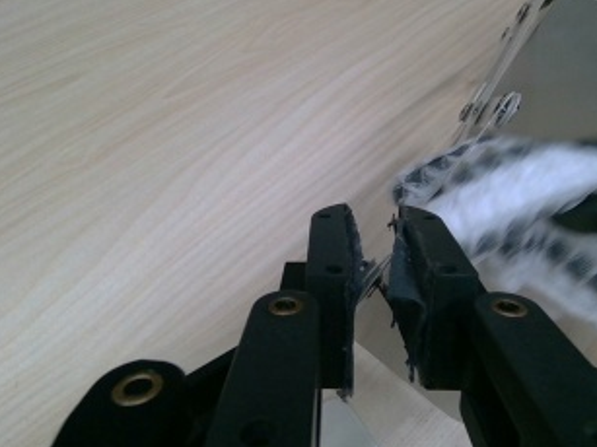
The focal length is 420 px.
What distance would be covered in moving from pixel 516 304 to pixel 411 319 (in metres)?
0.02

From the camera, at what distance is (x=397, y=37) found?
348 millimetres

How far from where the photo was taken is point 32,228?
276 mm

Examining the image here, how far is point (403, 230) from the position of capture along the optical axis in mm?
116

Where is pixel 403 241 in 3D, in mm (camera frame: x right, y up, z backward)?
(28, -5, -112)

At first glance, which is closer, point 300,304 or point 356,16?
point 300,304

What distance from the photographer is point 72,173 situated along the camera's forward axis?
11.48 inches

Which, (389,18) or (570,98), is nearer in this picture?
(570,98)

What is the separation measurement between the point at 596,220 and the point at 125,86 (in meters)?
0.31

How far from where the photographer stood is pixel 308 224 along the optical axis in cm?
27.9

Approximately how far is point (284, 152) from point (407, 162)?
0.289 ft

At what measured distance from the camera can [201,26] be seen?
1.141 feet

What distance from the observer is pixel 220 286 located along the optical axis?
262 millimetres

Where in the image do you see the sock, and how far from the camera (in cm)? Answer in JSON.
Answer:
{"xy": [549, 241], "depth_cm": 15.3}

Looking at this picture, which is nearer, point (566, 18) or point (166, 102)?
point (566, 18)

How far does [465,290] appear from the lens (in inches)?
3.00

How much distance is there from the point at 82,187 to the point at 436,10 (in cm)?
32.0

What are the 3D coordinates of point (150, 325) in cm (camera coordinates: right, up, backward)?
(-8.4, -5.9, -25.2)
